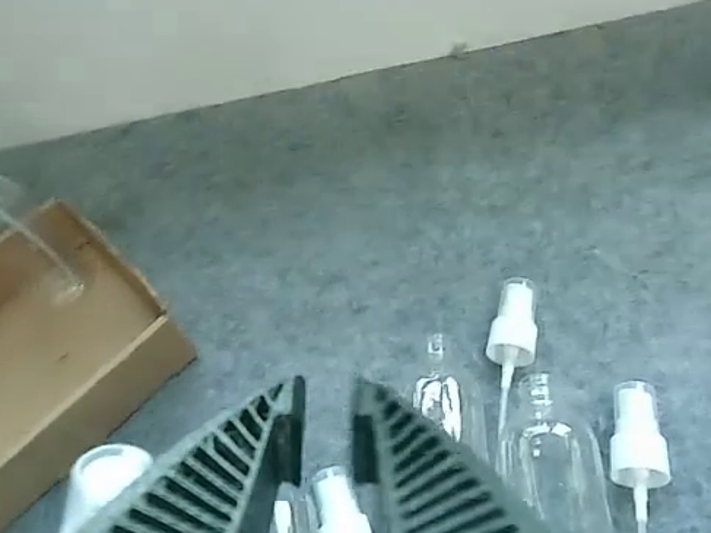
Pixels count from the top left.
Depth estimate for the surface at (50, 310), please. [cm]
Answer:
approximately 42.5 centimeters
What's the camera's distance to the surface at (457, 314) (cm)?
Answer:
approximately 35.0 centimeters
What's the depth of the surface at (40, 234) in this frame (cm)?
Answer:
approximately 40.4 centimeters
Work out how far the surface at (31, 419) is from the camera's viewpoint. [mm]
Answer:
approximately 377 millimeters
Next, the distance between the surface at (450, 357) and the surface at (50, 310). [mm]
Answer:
approximately 261 millimeters
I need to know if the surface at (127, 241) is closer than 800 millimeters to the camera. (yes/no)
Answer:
yes
